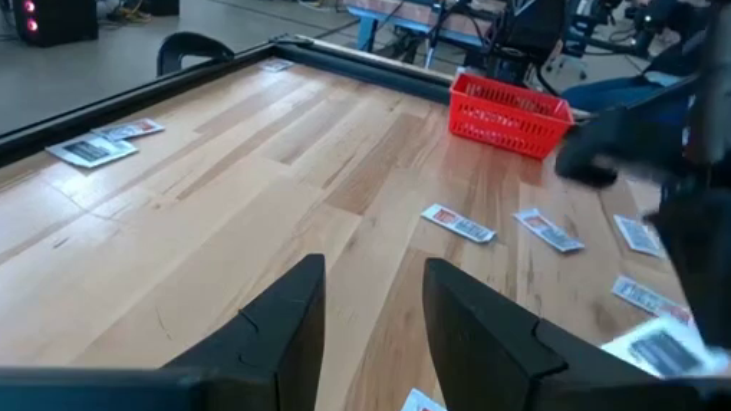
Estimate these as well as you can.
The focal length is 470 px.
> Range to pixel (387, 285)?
33.5cm
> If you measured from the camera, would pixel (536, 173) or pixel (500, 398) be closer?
pixel (500, 398)
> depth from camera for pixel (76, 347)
24.2cm
